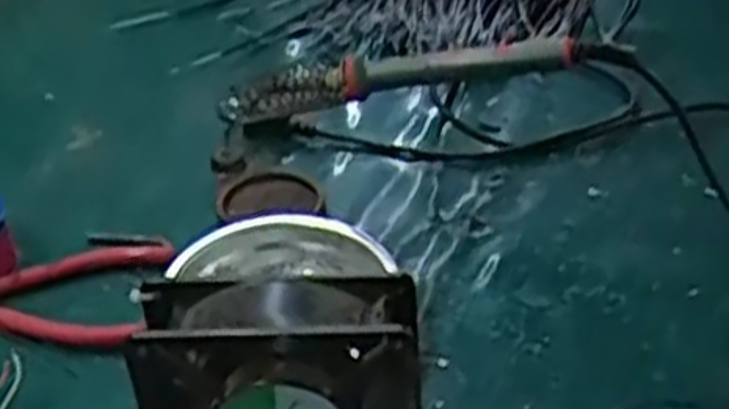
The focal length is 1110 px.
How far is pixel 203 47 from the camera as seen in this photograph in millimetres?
858

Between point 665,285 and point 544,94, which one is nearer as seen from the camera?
point 665,285

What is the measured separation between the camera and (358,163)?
758 mm

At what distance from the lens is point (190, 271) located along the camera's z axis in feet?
2.032

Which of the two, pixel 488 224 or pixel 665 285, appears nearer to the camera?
pixel 665 285

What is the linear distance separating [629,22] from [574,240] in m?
0.225

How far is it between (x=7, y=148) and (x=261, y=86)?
0.732 feet

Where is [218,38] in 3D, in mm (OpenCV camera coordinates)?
(-114, -129, 876)

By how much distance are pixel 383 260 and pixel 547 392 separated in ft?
0.383

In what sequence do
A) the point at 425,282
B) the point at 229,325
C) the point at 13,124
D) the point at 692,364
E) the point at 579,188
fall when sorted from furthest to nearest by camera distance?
the point at 13,124, the point at 579,188, the point at 425,282, the point at 692,364, the point at 229,325

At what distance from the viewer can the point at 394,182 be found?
0.717 metres

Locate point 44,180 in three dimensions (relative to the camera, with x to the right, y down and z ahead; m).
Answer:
(-0.218, -0.016, 0.765)

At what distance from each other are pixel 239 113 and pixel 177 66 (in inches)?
6.02

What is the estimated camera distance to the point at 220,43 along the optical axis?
2.854 ft

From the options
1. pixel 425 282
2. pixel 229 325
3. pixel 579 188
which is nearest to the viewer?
pixel 229 325

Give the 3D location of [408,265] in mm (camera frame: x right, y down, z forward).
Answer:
(26, 36, 650)

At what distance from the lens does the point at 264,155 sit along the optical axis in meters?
0.770

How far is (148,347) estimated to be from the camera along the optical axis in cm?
45.3

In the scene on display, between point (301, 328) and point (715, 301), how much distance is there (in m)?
0.284

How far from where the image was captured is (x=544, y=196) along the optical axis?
70.2 cm

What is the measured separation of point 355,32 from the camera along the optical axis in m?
0.873

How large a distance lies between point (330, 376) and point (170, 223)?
0.821 ft

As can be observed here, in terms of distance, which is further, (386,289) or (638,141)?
(638,141)
